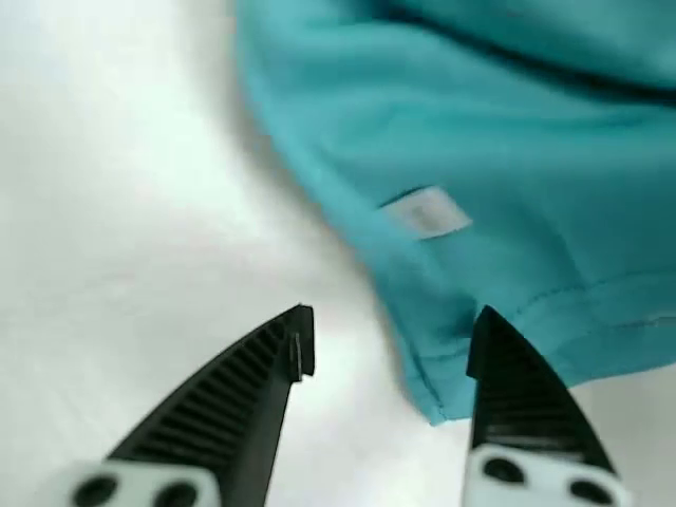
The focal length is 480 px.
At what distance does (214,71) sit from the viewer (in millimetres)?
129

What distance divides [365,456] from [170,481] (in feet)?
0.336

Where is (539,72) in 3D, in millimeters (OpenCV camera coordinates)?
(52, -43, 119)

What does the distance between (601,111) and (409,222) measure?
0.054 meters

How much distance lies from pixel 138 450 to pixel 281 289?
70mm

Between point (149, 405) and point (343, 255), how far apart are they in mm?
80

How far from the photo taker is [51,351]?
0.489 ft

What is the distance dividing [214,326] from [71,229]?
0.050m

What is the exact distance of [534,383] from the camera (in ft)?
0.312

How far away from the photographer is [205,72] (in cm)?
12.9

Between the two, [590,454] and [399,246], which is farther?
[399,246]

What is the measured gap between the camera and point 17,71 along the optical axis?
0.128 m

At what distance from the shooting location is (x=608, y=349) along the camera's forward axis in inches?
5.47

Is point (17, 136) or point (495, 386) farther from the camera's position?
point (17, 136)

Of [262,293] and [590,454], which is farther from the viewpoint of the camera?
[262,293]

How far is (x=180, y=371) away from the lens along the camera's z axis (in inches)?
5.94

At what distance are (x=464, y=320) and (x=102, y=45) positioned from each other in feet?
0.406

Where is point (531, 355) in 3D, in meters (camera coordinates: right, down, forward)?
(0.044, 0.023, 0.104)

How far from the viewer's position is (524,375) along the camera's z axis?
9.8 centimetres

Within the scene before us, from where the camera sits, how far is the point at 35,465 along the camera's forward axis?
0.164 meters

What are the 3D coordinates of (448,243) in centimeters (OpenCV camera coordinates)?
(3.3, -0.1, 13.3)
